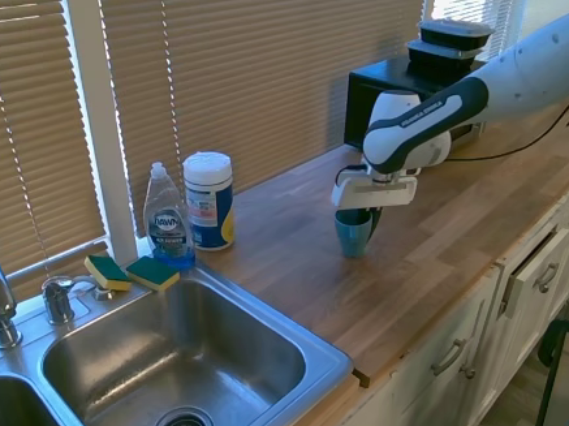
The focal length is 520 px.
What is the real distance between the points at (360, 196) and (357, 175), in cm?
4.7
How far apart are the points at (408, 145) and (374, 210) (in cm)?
28.0
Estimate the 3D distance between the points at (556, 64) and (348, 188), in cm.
45.0
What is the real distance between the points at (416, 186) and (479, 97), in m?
0.37
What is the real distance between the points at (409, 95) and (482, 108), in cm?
22.3
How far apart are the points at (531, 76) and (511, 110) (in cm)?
6.0
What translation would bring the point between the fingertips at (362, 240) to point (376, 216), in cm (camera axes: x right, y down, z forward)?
2.4, -5.4, -3.5
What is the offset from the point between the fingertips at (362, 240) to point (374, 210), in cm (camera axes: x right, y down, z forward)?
1.6, -6.8, -4.7
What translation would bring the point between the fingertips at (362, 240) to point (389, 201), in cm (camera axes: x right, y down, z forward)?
4.9, -8.8, -5.3
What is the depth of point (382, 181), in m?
1.09
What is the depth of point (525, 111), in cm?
79.4
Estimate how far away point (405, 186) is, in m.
1.15
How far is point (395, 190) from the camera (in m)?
1.14
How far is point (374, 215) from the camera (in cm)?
115.8
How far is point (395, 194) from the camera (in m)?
1.14
